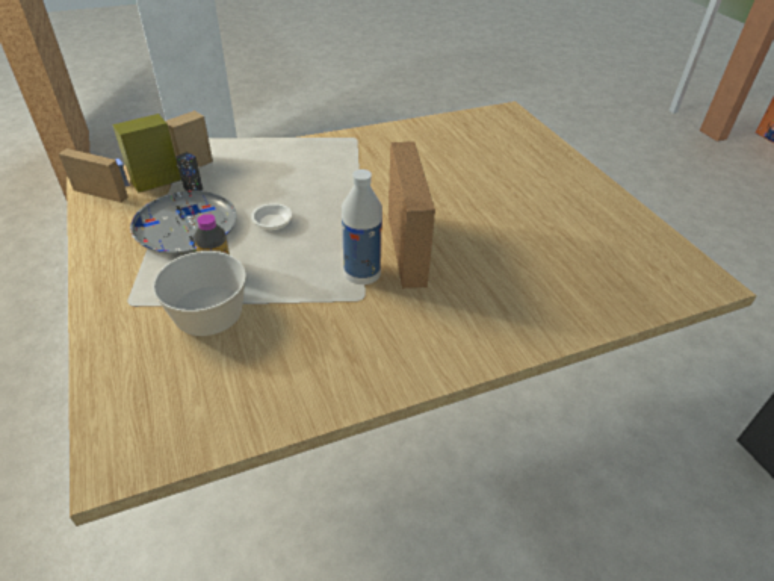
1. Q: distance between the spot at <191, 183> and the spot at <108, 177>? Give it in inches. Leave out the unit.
6.2
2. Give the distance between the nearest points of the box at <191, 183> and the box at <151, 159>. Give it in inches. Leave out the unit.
1.3
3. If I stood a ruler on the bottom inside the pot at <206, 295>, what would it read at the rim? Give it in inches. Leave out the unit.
2.6
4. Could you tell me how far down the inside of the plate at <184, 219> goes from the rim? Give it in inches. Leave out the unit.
0.5
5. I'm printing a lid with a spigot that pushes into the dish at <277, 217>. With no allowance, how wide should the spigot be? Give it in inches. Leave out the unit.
2.8
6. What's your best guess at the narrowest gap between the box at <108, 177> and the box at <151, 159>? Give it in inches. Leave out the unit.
0.8
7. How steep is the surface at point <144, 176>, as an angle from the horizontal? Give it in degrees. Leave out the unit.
90
